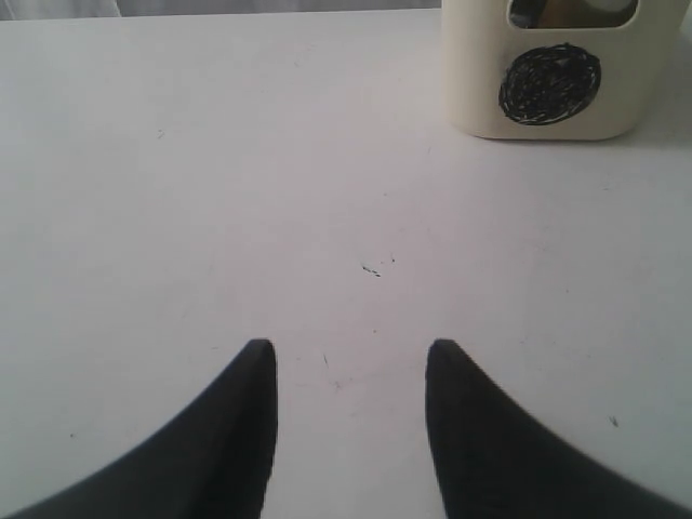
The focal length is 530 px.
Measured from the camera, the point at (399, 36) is 59 centimeters away.
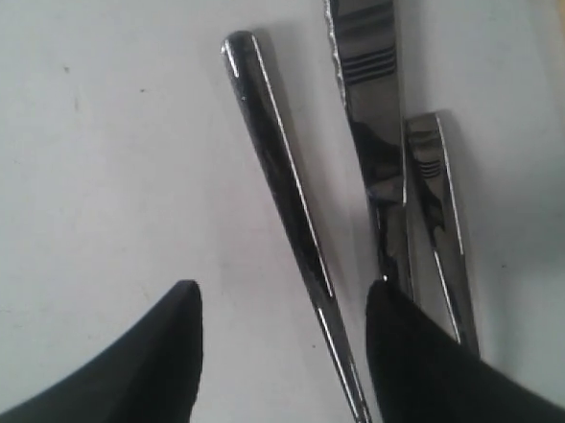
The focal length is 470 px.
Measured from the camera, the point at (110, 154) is 13 centimeters away.
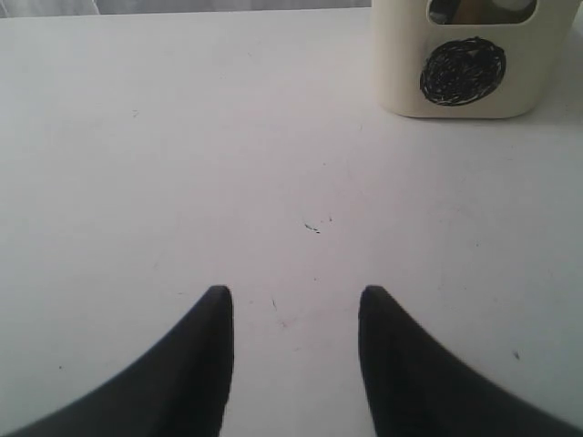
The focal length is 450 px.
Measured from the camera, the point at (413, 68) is 38 centimeters away.
